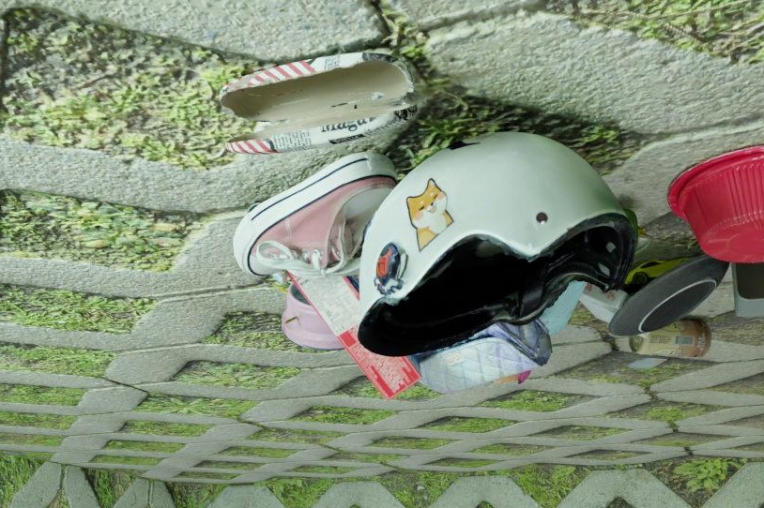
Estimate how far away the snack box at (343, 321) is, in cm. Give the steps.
Edges: (292, 274), (391, 399)
Actual size: about 19.0 cm
Size in pixels = sqrt((391 - 292)^2 + (399 - 274)^2) = 159 px
Focal length: about 860 px
Distance from the camera = focal length * actual size / size in pixels = 860 * 19.0 / 159 = 102.8 cm
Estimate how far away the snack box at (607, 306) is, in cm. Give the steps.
Edges: (584, 283), (625, 303)
Actual size: about 6.2 cm
Size in pixels = sqrt((625 - 584)^2 + (303 - 283)^2) = 46 px
Distance from the camera = focal length * actual size / size in pixels = 860 * 6.2 / 46 = 115.9 cm
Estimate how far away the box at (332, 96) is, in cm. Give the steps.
Edges: (229, 140), (421, 104)
Actual size: about 15.8 cm
Size in pixels = sqrt((421 - 229)^2 + (140 - 104)^2) = 195 px
Distance from the camera = focal length * actual size / size in pixels = 860 * 15.8 / 195 = 69.7 cm
